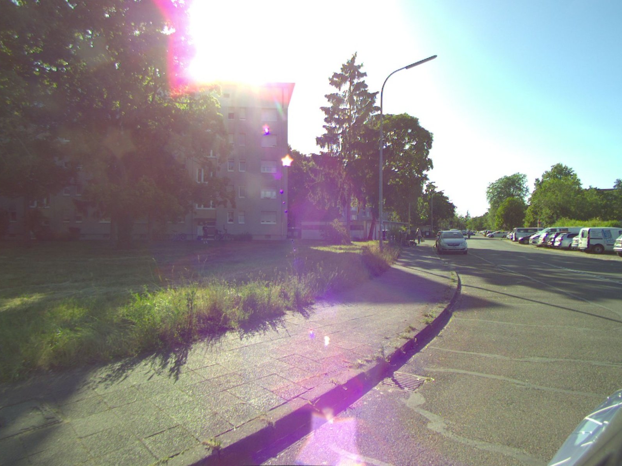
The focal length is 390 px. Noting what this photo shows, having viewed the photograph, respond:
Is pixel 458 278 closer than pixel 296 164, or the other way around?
pixel 458 278

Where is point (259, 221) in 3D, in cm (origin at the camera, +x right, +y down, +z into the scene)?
(-545, -119, 4069)

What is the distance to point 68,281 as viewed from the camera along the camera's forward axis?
28.3ft

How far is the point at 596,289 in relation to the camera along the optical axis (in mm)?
10260

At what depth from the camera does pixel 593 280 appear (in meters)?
12.1

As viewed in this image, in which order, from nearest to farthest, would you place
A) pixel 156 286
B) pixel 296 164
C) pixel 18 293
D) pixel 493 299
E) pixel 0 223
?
pixel 18 293, pixel 156 286, pixel 493 299, pixel 0 223, pixel 296 164

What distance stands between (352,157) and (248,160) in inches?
471

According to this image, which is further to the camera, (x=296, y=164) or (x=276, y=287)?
(x=296, y=164)

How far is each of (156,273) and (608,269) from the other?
54.4 feet

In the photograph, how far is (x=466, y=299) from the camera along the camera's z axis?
29.9ft

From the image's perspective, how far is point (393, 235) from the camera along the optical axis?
99.6ft

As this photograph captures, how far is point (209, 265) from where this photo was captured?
13972mm

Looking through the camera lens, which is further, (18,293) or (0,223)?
(0,223)

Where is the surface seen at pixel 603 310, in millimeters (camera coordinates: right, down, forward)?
(5475, 1409, 7615)

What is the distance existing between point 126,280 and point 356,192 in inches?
1020

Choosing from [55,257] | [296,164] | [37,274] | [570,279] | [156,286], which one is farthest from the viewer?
[296,164]

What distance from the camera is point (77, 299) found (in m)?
6.44

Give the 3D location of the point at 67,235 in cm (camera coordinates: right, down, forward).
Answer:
(-2199, 25, 3353)

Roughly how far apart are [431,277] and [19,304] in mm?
10374

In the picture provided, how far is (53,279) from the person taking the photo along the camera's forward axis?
30.4 ft

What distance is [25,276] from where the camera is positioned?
977cm

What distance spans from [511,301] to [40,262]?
16.5 metres

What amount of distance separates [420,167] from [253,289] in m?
36.2
